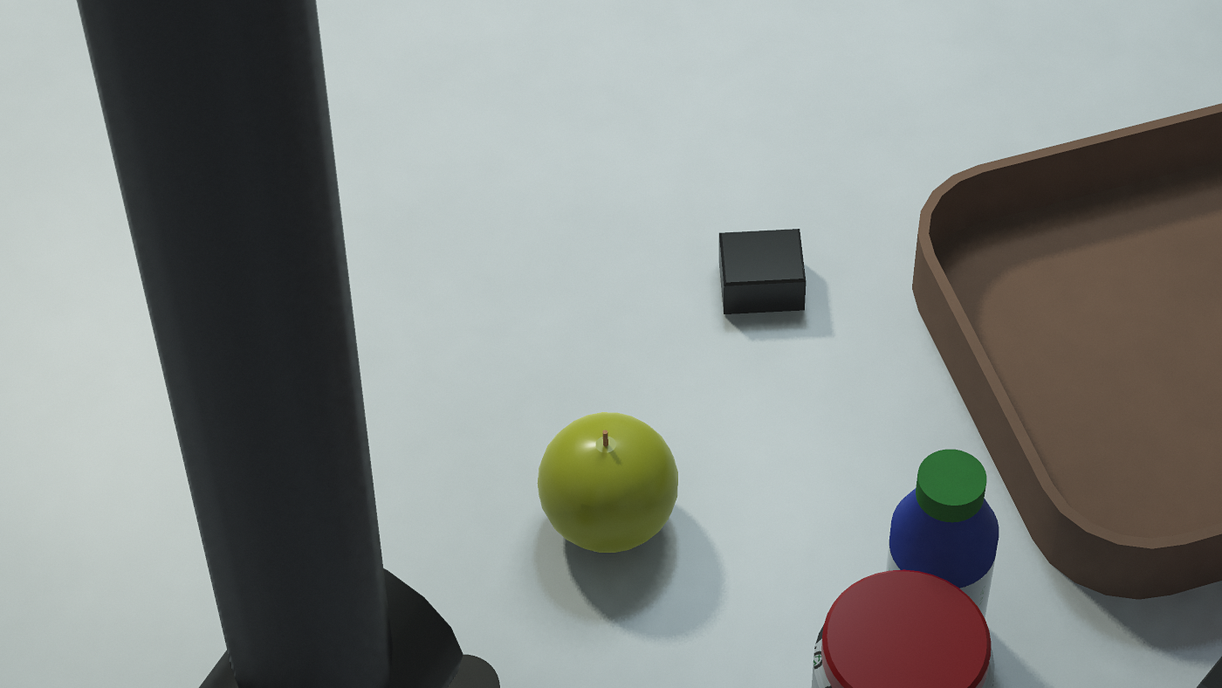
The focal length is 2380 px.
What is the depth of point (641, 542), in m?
1.152
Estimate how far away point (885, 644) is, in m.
1.013
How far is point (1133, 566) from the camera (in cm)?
112.6
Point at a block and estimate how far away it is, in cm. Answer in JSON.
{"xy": [762, 271], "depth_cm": 124.8}
